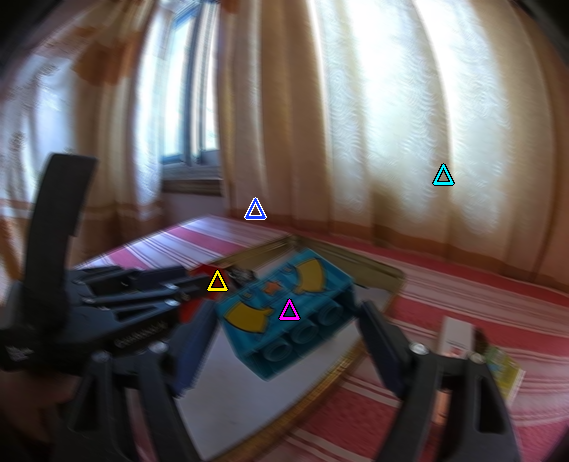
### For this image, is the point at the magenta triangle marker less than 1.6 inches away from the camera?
nope

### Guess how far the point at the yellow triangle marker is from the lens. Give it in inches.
Its depth is about 7.6 inches.

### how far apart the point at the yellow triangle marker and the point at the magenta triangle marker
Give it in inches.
About 4.6 inches.

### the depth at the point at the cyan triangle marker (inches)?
About 12.4 inches.

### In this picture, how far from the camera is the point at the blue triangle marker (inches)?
Roughly 22.8 inches.

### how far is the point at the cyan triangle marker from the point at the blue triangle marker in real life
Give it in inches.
About 17.7 inches, straight-line.

